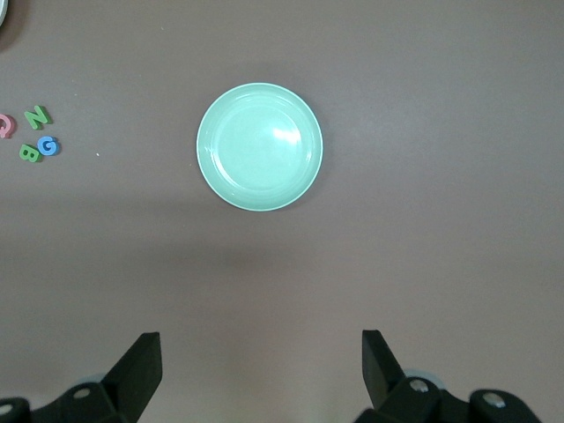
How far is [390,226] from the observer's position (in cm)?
56.9

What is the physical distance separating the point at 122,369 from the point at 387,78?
1.764 feet

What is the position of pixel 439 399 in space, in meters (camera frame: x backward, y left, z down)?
(-0.098, -0.045, 0.054)

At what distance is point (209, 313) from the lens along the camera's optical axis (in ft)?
2.004

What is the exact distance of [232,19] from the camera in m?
0.528

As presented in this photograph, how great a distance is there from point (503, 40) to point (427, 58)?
0.115m

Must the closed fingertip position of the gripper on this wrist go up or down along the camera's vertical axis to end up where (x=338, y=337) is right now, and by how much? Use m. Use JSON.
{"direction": "down", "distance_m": 0.162}

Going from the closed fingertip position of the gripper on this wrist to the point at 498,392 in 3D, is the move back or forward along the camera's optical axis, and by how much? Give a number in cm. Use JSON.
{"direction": "back", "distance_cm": 6.6}

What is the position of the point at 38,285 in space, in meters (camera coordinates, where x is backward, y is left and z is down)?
(-0.618, 0.450, 0.132)

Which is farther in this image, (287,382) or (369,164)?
(287,382)

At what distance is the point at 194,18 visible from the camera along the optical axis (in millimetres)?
530

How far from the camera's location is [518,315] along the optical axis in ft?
1.915

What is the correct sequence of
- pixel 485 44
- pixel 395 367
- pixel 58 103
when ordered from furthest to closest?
pixel 58 103
pixel 485 44
pixel 395 367

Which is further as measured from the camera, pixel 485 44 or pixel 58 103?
pixel 58 103

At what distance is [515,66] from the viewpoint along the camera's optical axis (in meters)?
0.519

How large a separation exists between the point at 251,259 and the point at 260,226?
0.201ft

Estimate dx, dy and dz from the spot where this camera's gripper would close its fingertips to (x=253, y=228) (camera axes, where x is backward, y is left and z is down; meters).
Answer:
(-0.417, 0.042, -0.033)

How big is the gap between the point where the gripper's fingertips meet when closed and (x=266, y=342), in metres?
0.484

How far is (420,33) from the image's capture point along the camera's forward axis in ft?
1.701

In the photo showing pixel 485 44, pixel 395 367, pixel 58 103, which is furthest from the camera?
pixel 58 103

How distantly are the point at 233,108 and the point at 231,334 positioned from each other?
393mm

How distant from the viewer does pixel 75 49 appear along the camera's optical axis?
54.5 centimetres

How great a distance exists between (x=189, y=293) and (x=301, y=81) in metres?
0.408

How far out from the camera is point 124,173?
57.5cm

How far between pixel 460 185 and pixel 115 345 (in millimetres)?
674

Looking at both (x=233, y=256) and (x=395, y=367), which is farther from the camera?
(x=233, y=256)

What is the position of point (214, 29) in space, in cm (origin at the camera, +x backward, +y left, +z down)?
(-53.1, 10.9, -28.8)
